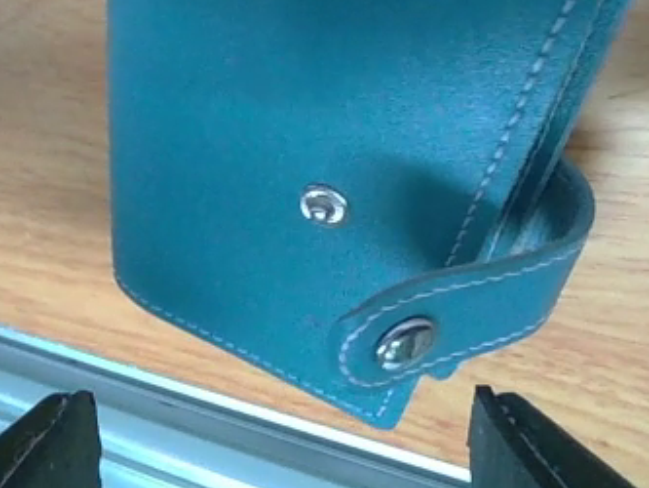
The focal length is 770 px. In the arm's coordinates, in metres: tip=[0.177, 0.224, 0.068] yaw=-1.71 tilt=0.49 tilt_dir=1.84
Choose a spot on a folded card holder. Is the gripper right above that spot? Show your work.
Folded card holder: pixel (305, 88)
Where the gripper would land: (336, 339)
Error right in the image ≈ -0.015 m
Error up in the image ≈ 0.024 m
Image right, in the arm's axes = (cos(yaw), sin(yaw)) = (cos(-1.71), sin(-1.71)) = (-0.139, -0.990)
Image up, in the arm's axes = (-sin(yaw), cos(yaw)) = (0.990, -0.139)
Move = error right × image right + error up × image up = -0.015 × (-0.139, -0.990) + 0.024 × (0.990, -0.139) = (0.026, 0.012) m
Goal = tip + move = (0.177, 0.224) + (0.026, 0.012) = (0.203, 0.236) m
Distance to move = √(0.026² + 0.012²) = 0.029 m
Lined up (within 0.02 m)? 0.029 ≥ 0.02, so no
